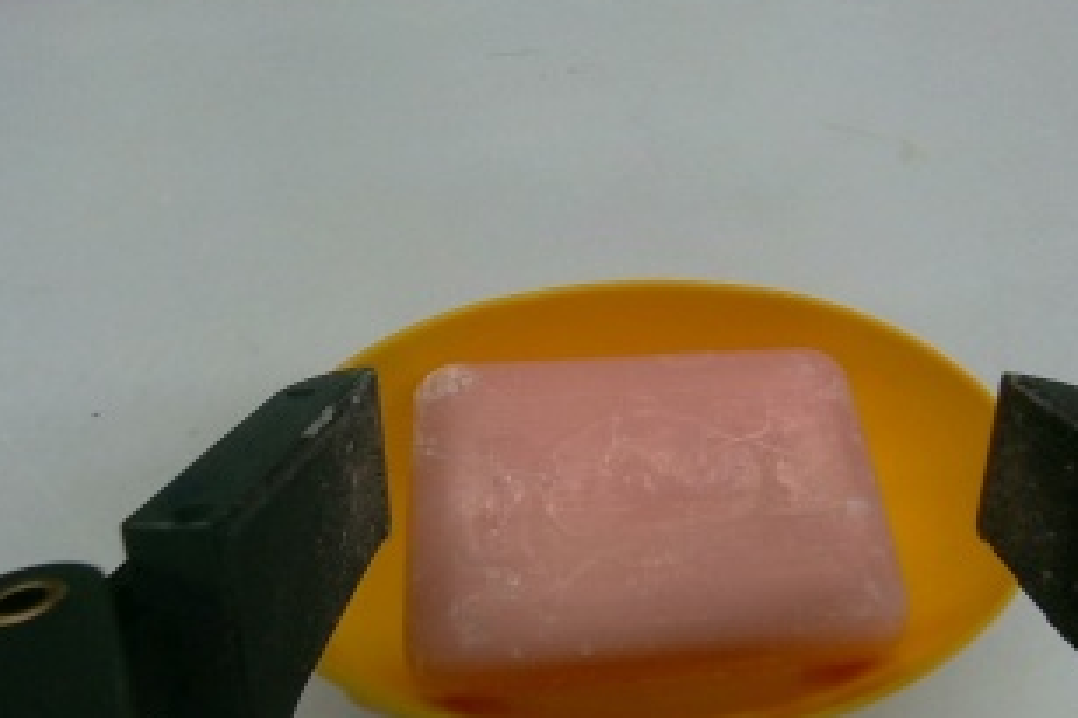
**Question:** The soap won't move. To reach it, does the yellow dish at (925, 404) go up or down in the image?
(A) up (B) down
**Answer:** B

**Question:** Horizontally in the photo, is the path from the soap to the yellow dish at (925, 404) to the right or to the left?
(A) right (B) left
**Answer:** A

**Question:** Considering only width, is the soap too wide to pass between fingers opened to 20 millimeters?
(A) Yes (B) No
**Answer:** A

